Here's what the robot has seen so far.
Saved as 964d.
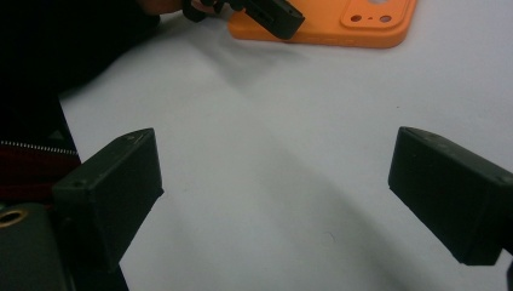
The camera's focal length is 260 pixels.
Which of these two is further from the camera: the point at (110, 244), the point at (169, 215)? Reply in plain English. The point at (169, 215) lies farther out.
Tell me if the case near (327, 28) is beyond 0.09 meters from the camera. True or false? true
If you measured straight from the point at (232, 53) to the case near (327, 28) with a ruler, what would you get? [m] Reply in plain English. I'd say 0.085 meters.
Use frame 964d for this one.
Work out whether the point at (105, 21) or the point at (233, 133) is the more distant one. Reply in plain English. Farther: the point at (105, 21)
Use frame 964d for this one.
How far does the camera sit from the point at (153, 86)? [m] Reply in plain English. Depth: 0.248 meters.
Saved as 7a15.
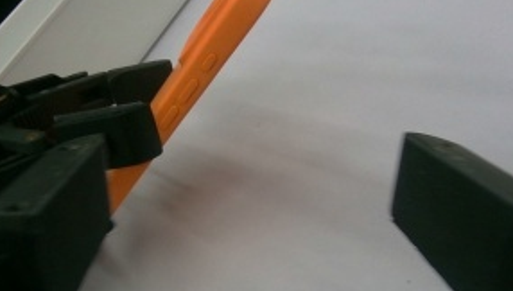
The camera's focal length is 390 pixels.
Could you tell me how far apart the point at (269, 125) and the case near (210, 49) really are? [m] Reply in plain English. That's roughly 0.120 meters.
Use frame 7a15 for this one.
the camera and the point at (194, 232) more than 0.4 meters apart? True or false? false
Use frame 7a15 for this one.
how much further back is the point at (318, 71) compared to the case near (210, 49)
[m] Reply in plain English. About 0.124 meters further away.
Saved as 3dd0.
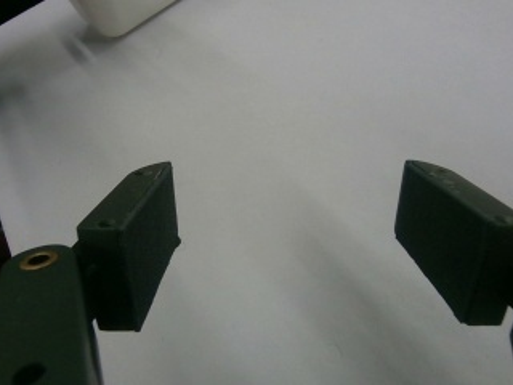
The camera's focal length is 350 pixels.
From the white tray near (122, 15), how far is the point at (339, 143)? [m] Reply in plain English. My estimate is 0.254 meters.
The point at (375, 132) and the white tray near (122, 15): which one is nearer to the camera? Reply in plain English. The closer one is the point at (375, 132).
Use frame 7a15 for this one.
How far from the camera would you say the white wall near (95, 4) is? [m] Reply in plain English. Its depth is about 0.338 meters.
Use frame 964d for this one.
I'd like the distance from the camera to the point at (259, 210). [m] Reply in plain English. Roughly 0.150 meters from the viewpoint.
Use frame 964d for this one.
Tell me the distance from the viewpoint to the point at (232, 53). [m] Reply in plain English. Maybe 0.238 meters.
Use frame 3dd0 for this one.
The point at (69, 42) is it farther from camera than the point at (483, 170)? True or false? true
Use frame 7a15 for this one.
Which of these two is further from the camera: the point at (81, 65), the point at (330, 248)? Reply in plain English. The more distant is the point at (81, 65).
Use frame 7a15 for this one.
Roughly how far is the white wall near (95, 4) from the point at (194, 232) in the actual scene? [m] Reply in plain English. My estimate is 0.229 meters.
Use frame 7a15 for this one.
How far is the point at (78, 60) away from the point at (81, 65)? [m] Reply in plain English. It's about 0.006 meters.
